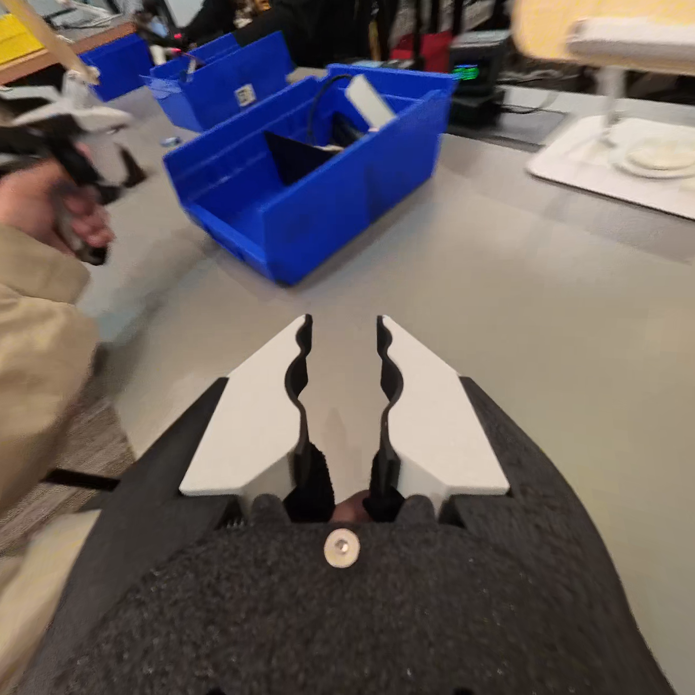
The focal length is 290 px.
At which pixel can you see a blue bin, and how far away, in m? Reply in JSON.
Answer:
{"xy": [301, 210], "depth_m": 0.273}

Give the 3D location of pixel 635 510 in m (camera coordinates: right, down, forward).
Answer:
(0.174, 0.099, 0.176)

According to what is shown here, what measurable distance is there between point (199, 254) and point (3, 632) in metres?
0.385

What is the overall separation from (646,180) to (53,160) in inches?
23.56

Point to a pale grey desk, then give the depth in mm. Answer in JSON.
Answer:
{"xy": [488, 263], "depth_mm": 303}

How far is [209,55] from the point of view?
29.85 inches

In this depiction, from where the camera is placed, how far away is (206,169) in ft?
1.247

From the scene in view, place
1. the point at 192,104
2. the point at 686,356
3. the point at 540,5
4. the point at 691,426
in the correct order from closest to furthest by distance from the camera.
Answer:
the point at 691,426
the point at 686,356
the point at 540,5
the point at 192,104

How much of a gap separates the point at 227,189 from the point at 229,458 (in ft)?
1.452

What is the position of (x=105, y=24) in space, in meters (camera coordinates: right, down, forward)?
(-1.098, -1.469, 1.325)

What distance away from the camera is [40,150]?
0.257 metres

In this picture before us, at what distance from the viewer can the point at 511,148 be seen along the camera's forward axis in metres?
0.408

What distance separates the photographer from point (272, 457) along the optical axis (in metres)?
0.069

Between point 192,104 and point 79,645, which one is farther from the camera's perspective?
point 192,104

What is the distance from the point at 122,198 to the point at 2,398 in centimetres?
48.5

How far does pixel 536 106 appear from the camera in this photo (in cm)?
45.5

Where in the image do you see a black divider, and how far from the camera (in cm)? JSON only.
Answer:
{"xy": [293, 158], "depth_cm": 38.5}

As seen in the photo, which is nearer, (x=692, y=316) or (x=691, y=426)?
(x=691, y=426)

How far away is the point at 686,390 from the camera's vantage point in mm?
207

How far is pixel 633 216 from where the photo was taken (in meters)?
0.302
